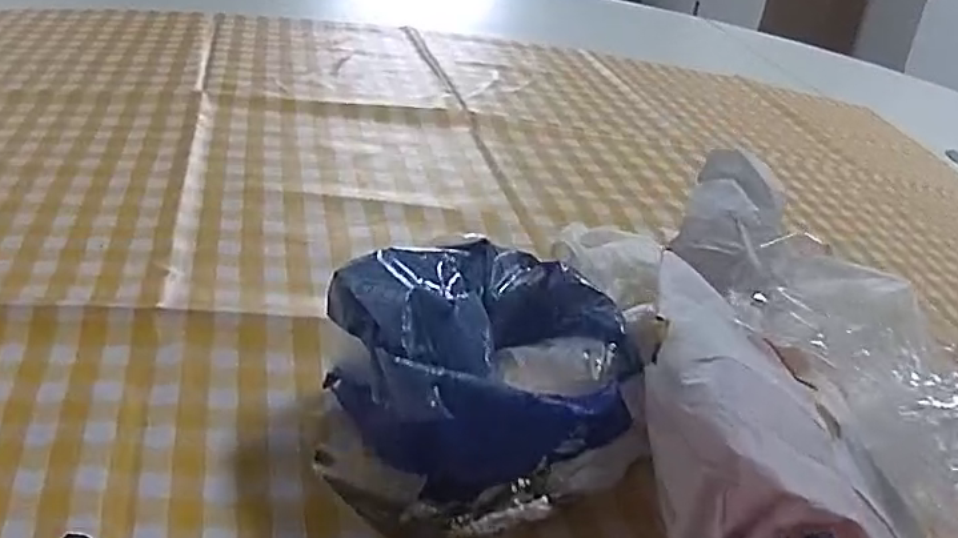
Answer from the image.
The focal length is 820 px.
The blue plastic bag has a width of 8.9 centimeters.
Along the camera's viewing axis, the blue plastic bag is 22.4 centimeters out.
